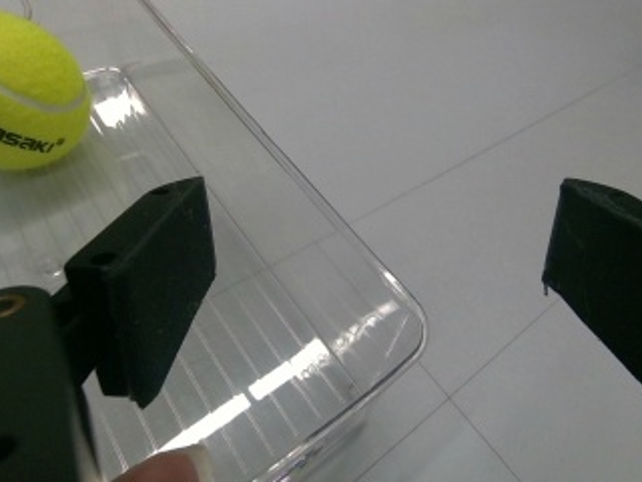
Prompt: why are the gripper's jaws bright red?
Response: they're not red, they're black

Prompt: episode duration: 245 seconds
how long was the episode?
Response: 245 seconds

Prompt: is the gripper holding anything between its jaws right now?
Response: no, the jaws are open and empty

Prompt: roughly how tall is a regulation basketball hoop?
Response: 10 feet, about 3.05 m

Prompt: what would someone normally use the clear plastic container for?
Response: it's normally used for holding or storing things.

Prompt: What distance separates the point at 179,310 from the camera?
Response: 8.9 cm

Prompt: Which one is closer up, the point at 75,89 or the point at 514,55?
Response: The point at 75,89

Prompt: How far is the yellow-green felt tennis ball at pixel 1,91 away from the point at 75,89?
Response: 3.0 cm

